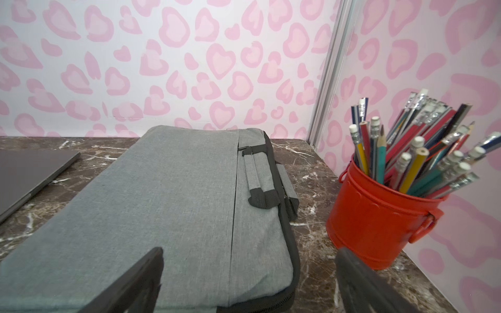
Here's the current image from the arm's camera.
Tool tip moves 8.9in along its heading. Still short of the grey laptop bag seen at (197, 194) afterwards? nope
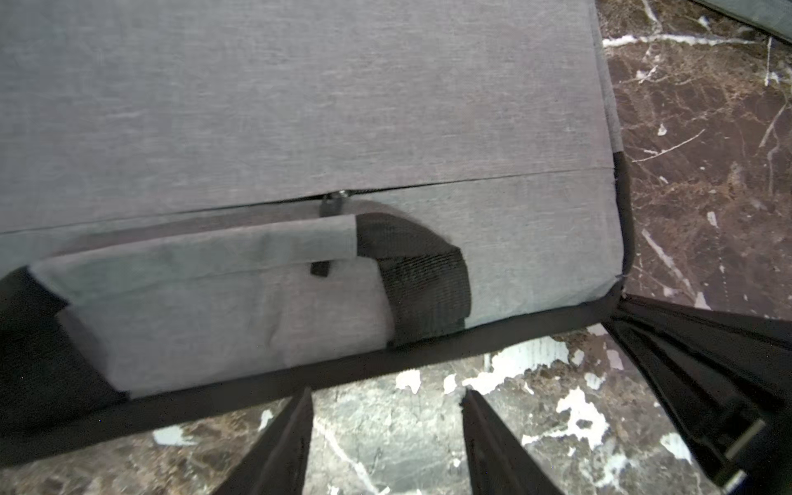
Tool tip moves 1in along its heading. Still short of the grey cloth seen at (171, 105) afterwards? yep
